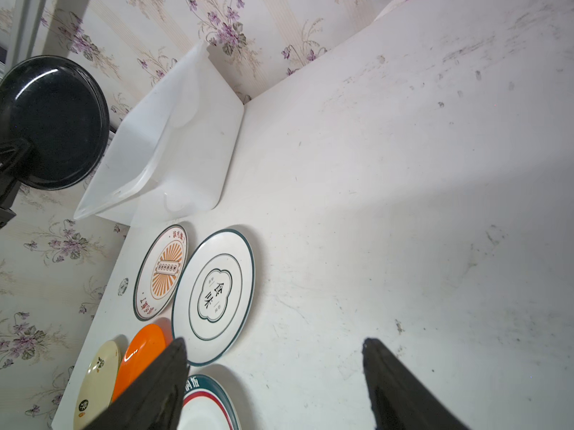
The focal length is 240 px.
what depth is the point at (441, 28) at Approximately 311 millimeters
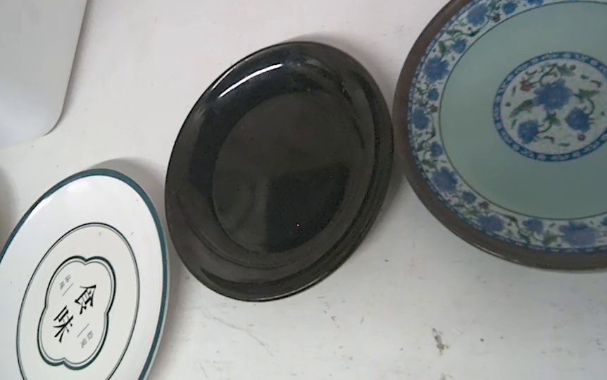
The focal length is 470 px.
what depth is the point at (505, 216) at Approximately 224 millimeters
